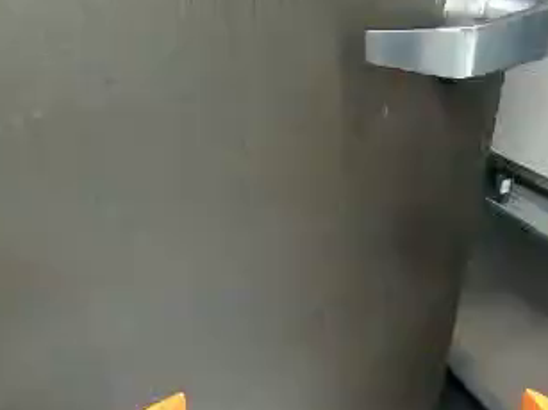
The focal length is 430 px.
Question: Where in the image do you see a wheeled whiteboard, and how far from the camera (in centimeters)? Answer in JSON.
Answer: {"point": null, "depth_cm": null}

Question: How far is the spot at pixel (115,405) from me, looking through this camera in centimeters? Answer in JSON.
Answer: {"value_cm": 23.9}

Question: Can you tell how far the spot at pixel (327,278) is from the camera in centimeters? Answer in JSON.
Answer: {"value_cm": 31.4}

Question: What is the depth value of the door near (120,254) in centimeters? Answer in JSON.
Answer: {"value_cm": 21.8}

